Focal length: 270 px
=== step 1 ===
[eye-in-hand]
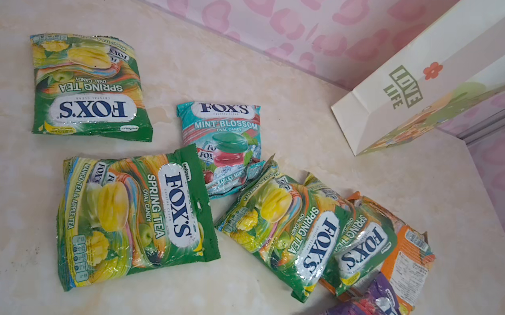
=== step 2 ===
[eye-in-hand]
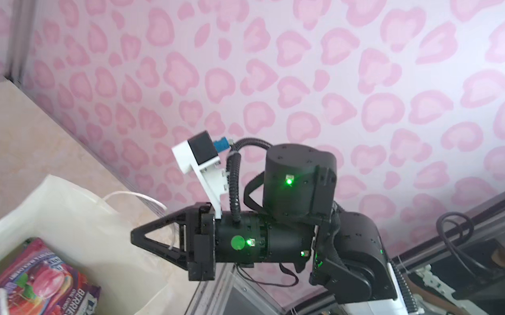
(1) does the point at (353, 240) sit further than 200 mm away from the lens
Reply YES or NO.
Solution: YES
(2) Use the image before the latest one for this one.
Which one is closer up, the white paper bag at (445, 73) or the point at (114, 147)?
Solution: the point at (114, 147)
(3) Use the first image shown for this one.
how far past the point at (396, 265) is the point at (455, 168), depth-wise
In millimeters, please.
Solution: 337 mm
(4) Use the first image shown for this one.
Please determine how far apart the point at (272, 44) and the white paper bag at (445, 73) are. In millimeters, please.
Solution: 308 mm
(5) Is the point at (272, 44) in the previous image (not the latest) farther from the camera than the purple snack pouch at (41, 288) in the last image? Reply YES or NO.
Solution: YES
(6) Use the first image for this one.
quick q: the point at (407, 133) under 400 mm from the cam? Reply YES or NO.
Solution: NO
